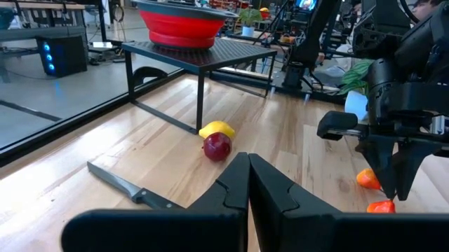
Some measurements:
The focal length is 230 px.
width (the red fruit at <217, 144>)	46 mm
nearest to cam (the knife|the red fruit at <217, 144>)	the knife
